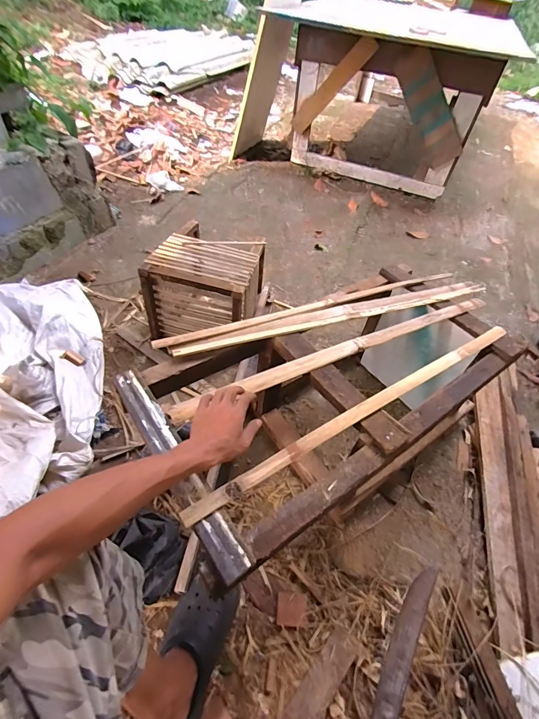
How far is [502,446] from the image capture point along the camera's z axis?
3.365 ft

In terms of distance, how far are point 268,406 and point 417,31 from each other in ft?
5.880

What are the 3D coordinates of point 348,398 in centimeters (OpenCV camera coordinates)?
(15.4, 7.6, 70.9)

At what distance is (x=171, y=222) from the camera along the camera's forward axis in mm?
1795

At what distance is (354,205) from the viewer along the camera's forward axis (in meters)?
2.060

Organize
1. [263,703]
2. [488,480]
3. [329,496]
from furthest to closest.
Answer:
[488,480], [263,703], [329,496]

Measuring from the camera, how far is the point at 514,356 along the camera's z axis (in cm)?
84.3

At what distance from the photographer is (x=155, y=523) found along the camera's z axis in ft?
2.581

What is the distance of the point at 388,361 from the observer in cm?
113.1

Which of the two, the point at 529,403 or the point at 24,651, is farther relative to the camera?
the point at 529,403

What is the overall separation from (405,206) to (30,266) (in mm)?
1920

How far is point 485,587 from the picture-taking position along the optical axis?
827 mm

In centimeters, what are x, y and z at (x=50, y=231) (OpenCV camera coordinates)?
(-88.1, -51.4, 146.2)

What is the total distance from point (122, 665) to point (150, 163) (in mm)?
2291

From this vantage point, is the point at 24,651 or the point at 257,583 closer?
the point at 24,651

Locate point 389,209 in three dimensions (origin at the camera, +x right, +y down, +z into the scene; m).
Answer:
(0.677, -0.841, 2.045)

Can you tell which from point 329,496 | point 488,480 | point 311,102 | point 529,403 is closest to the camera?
point 329,496

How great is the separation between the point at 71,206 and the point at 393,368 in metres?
1.439

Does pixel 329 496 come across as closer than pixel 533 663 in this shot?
Yes

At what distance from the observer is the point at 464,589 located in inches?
28.48

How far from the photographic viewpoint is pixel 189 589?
73.9cm

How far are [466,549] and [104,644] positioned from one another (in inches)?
32.24

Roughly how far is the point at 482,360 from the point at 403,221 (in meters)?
1.415
